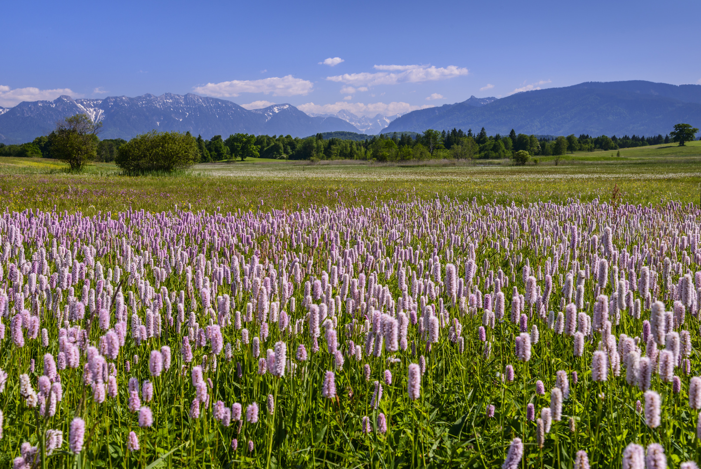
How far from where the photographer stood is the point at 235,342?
3.52m

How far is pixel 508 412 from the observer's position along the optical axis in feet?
9.09

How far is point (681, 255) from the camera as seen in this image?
21.3ft

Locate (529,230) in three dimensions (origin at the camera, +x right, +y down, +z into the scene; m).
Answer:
(3.91, -0.08, 8.92)

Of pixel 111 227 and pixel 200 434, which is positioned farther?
pixel 111 227

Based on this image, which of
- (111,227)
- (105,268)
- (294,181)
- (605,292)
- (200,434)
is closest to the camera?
(200,434)

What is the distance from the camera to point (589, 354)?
136 inches

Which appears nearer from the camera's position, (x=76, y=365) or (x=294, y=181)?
(x=76, y=365)

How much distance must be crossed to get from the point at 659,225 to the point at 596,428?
8.88 meters

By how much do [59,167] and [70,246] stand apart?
62.7 m

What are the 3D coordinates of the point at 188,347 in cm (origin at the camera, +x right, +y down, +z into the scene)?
(-93, 65, 235)

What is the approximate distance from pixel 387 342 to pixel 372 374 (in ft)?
3.55

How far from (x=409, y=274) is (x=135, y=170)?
42.4 m

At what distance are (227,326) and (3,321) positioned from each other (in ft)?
7.68

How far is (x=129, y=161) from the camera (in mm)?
41469

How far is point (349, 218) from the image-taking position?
33.4ft

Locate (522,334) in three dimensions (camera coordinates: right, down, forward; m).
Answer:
(0.89, 0.52, 2.11)

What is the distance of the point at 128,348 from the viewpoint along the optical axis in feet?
11.8

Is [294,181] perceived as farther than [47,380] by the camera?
Yes

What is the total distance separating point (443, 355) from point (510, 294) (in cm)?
228

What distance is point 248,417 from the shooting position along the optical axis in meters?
1.91

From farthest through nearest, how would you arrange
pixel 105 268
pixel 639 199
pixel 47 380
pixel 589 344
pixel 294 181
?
pixel 294 181, pixel 639 199, pixel 105 268, pixel 589 344, pixel 47 380

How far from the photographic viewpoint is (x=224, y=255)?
6633 mm
